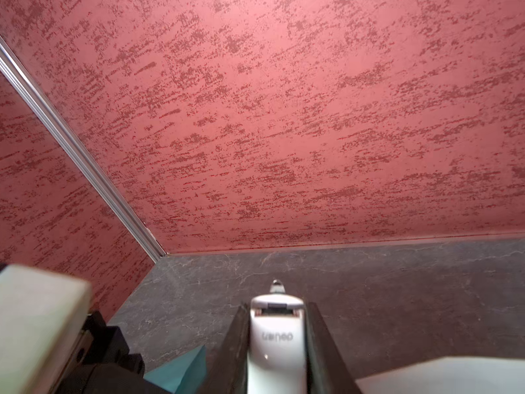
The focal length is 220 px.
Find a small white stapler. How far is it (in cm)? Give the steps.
Pixel: (276, 340)
Edge pixels: (250, 337), (305, 337)
Apparent size = 305 - 250 = 55 px
True size ≈ 1.9 cm
Distance from the camera = focal length * true size / apparent size = 220 * 1.9 / 55 = 7.6 cm
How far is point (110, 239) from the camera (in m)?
0.69
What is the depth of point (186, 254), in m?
0.72
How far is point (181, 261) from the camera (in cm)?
70.7
